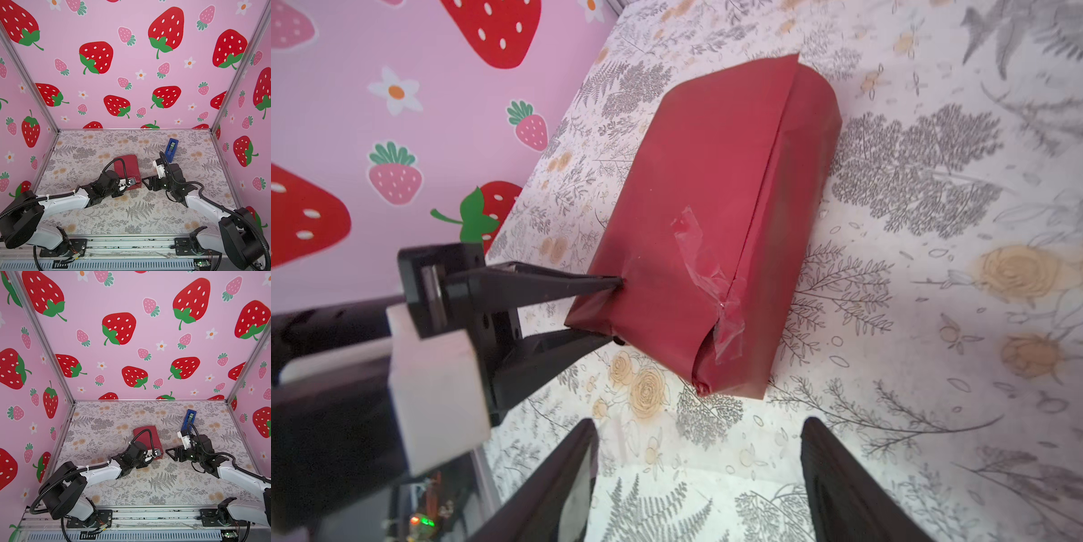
How far ahead of the fingertips, in the direction they point, is the paper near (716,179)?
Answer: I'd say 0.125 m.
hmm, the paper near (716,179)... left of my hand or right?
Answer: Hmm, right.
Which vertical adjustment, up or down in the camera picture, aims the jaws straight at the paper near (716,179)?
Answer: Up, as the camera sees it.
